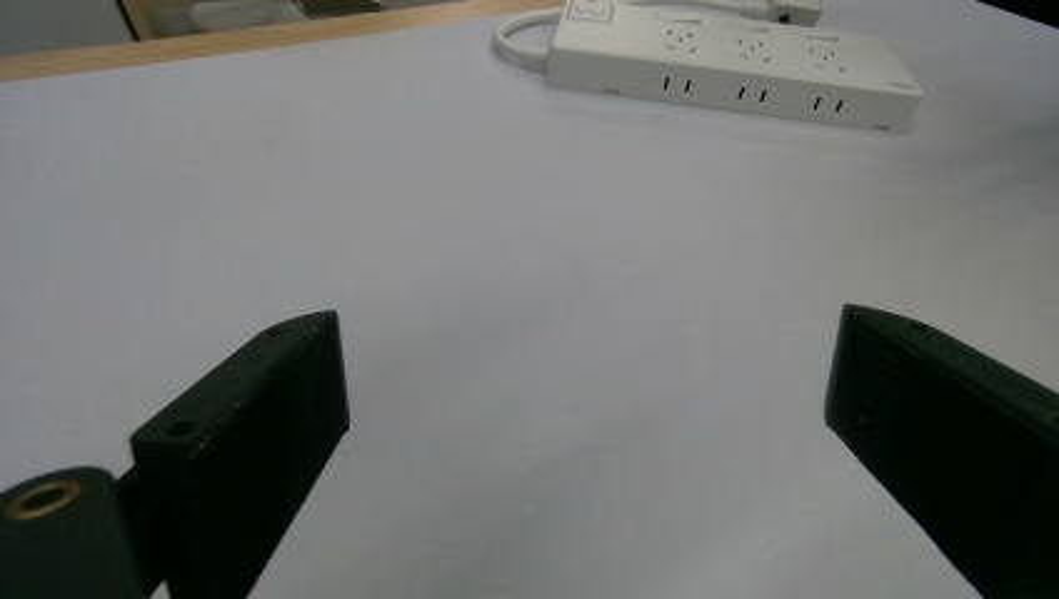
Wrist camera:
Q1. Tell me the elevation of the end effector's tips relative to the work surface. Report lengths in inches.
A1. I'd estimate 2.6 in.

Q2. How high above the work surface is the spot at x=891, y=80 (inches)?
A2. It's 1.0 in up.

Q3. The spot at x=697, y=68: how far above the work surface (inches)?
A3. It's 0.9 in up.

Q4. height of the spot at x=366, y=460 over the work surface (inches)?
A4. It's 0.0 in up.

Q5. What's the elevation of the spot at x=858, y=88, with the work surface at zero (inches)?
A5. It's 0.9 in up.

